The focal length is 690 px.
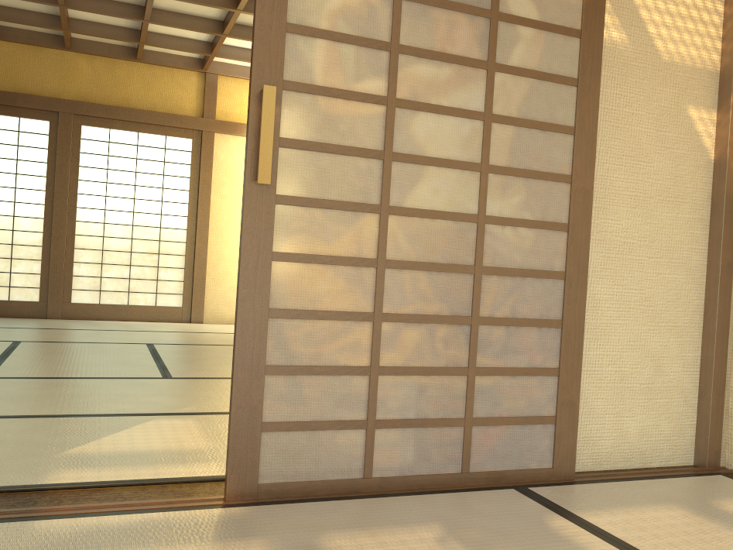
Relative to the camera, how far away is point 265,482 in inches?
85.9

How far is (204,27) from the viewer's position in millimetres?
6511

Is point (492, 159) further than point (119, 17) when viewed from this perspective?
No

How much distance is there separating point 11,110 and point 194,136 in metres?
1.89

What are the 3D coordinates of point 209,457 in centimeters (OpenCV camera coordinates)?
(-59, 69, 259)

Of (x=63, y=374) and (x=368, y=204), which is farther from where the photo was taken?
(x=63, y=374)

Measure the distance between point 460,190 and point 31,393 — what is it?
8.24ft

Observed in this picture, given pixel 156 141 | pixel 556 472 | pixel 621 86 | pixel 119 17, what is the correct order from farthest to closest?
pixel 156 141 > pixel 119 17 > pixel 621 86 > pixel 556 472

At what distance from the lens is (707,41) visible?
2924 mm

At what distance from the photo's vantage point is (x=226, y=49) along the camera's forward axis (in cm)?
730

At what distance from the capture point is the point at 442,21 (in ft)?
7.74

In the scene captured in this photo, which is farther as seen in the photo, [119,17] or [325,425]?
[119,17]

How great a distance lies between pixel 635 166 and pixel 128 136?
625 centimetres

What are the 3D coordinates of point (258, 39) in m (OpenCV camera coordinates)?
(-0.33, -0.73, 2.12)

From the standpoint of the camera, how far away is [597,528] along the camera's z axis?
82.5 inches

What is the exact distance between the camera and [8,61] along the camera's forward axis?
7205 millimetres

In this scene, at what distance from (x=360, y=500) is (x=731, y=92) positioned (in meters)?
2.26

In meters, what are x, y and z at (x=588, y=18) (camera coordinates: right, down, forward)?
(0.83, -0.96, 2.57)

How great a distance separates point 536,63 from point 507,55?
13cm

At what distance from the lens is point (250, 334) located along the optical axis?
2140mm

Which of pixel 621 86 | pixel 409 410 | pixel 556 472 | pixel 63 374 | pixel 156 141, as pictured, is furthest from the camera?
pixel 156 141

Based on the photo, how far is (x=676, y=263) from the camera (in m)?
2.90

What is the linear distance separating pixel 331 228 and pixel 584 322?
1.06m
